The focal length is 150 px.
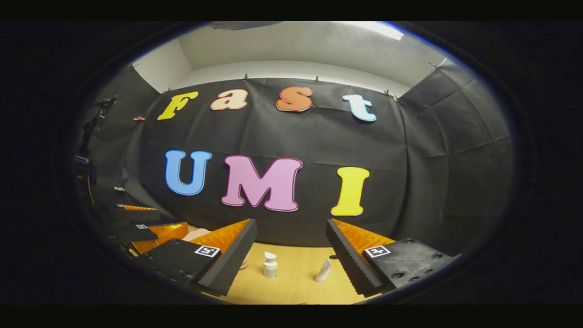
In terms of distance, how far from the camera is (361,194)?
25.60 inches

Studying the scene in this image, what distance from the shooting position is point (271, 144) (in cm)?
69.5

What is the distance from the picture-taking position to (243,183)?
654 millimetres

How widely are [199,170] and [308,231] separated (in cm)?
65.4

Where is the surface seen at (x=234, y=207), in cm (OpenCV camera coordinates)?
(-27.7, 23.8, 64.3)

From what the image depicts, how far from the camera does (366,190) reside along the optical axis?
65.3 cm

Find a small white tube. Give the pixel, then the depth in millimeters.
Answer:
(324, 270), 359 millimeters

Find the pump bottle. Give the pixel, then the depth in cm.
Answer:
(270, 266), 38.3 cm

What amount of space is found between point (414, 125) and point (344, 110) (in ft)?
1.811

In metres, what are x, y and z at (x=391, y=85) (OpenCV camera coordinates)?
(1.511, -1.357, 1.526)

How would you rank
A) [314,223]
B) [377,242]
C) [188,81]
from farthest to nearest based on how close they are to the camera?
[188,81] → [314,223] → [377,242]

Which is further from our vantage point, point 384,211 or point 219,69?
point 219,69

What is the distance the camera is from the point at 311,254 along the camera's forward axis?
0.632 m

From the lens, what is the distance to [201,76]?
1.483 metres

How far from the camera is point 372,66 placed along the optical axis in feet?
4.871

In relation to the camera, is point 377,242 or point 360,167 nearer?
point 377,242

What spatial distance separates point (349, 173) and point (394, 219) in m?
0.426

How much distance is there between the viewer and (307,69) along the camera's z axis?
4.994 ft

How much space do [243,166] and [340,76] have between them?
1759 millimetres
